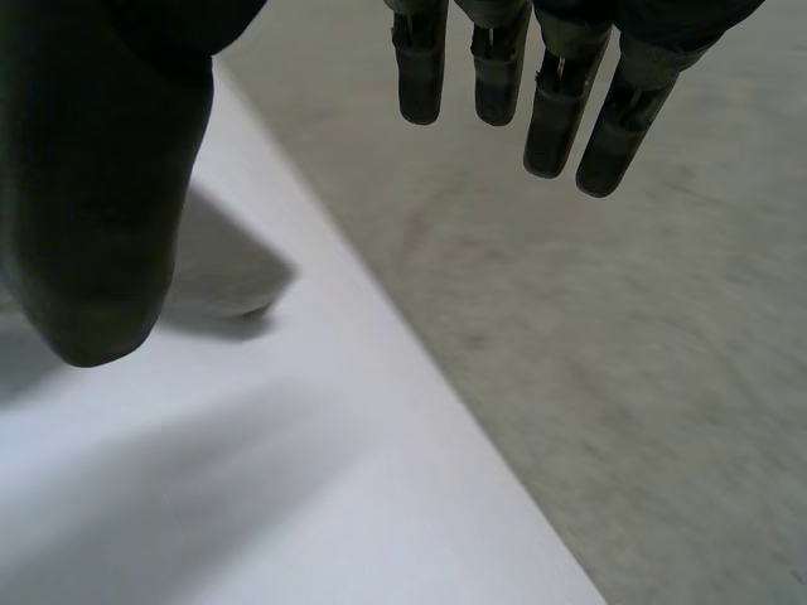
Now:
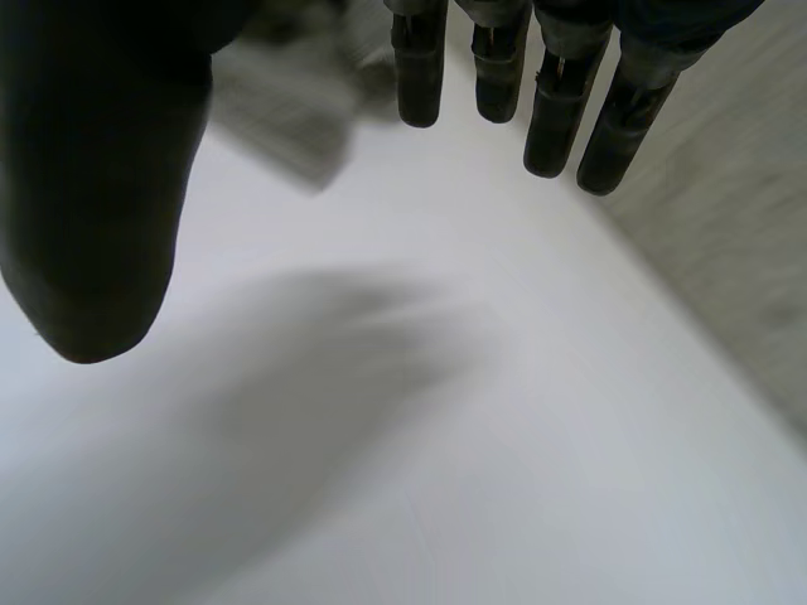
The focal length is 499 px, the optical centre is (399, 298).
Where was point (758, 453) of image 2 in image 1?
[449, 441]
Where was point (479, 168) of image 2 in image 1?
[254, 216]
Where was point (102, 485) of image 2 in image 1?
out of view
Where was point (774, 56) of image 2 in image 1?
[470, 157]
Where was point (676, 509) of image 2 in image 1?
[368, 481]
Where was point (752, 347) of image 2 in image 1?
[458, 365]
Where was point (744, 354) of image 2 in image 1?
[454, 370]
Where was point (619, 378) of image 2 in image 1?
[345, 388]
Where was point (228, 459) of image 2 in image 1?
out of view
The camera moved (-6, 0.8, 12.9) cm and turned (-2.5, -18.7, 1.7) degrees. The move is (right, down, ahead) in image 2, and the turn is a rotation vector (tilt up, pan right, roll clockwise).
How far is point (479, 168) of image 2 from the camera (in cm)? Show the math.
In image 1: (254, 216)
Lens distortion: small
Without the rotation = (254, 216) rotated by (2.5, 18.7, -1.7) degrees = (418, 199)
Disparity in x = 418 - 479 = -61 px
Pixels from centre = 418 - 399 = 19 px
Depth = (focal length * move right - pixels from centre * move ahead) / disparity = (499 * (-6) - 19 * 12.9) / (-61) = (-2994 - 245.1) / (-61) = -3239.1 / (-61) = 53.1 cm
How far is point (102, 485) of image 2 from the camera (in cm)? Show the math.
In image 1: out of view, so can't triangulate
Estimated depth ≈ 23.4 cm
